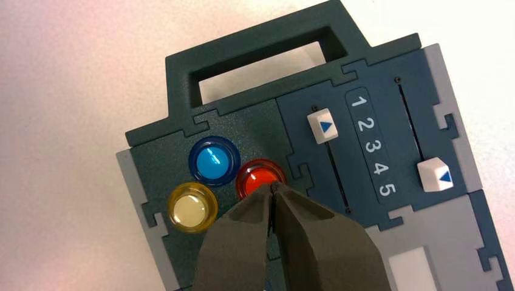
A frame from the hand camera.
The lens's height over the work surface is 0.252 m.
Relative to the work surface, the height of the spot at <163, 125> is 0.087 m.
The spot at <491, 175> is 0.000 m above the work surface.
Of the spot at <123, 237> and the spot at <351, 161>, the spot at <123, 237> is lower.
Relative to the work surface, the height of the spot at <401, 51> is 0.087 m.
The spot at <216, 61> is 0.087 m above the work surface.
